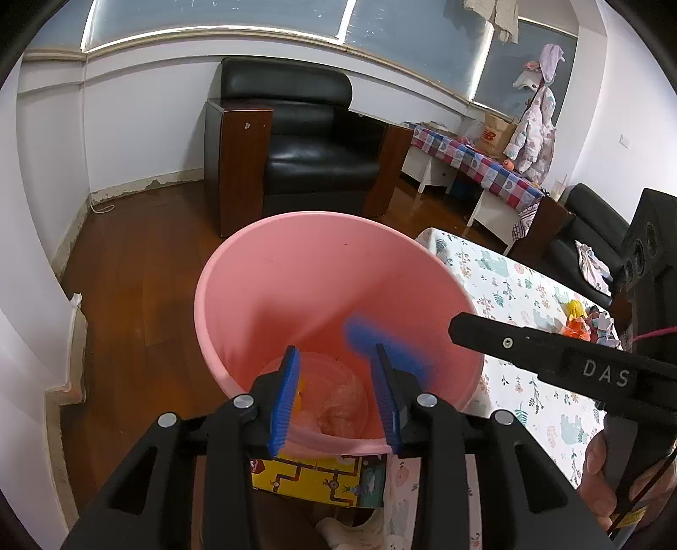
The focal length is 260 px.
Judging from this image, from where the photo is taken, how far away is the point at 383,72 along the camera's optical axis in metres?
1.40

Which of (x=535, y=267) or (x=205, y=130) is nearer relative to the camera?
(x=205, y=130)

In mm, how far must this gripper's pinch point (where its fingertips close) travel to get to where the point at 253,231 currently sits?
140

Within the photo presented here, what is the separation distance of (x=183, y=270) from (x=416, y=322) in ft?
2.94

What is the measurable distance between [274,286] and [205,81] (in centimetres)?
152.7

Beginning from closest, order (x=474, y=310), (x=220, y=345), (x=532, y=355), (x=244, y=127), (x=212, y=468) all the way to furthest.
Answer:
1. (x=212, y=468)
2. (x=532, y=355)
3. (x=220, y=345)
4. (x=474, y=310)
5. (x=244, y=127)

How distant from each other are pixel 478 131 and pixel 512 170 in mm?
538

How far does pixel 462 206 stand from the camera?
2.04 meters

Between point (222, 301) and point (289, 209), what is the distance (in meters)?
0.97

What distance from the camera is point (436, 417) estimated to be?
6.9cm

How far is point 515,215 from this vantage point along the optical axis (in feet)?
4.52

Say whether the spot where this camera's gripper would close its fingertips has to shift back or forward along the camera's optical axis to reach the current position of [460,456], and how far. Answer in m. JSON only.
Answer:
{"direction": "back", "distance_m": 0.078}

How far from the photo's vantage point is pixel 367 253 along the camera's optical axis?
0.933 ft

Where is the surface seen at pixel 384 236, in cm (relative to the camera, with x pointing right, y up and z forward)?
(5.0, 5.4, 27.0)

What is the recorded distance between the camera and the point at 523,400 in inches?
7.44

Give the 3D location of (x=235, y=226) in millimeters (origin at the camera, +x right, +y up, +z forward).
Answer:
(-425, 255, 1009)

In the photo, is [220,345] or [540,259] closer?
[220,345]

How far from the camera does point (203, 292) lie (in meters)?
0.15

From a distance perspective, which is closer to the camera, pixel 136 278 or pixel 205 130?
pixel 136 278

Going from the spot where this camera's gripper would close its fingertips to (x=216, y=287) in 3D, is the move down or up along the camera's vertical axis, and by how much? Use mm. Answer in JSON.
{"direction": "up", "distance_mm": 34}

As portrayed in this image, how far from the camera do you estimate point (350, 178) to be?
109.9cm

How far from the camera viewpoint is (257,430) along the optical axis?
0.226 ft

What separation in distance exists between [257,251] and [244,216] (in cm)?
86.7

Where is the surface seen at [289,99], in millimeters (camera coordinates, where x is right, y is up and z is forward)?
(-264, 1037, 1149)

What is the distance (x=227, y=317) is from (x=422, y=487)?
18.6cm

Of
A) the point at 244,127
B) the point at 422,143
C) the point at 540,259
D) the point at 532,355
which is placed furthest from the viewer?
the point at 422,143

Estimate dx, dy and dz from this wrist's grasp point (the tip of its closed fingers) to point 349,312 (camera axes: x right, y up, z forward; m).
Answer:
(0.016, 0.002, 0.201)
